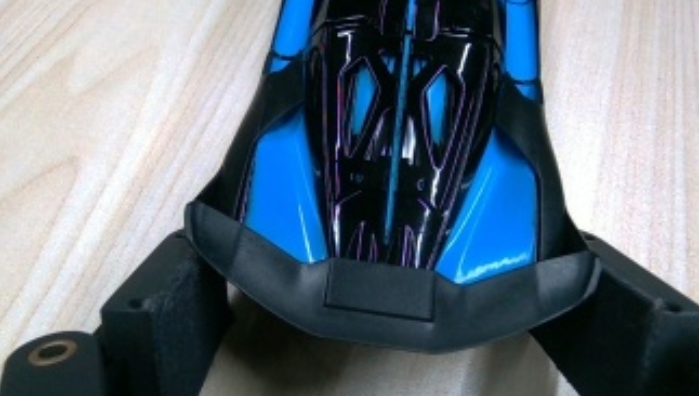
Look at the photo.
Distance of the car at (x=397, y=165) from the lens, in inches?
3.1 in
For this photo, is the point at (x=522, y=301) or the point at (x=574, y=42) closer to the camera?
The point at (x=522, y=301)
Estimate the camera's range to the point at (x=345, y=234). (in inches)
2.9 in
is the point at (x=278, y=195) further away than 6 in from cam
Answer yes or no.
No
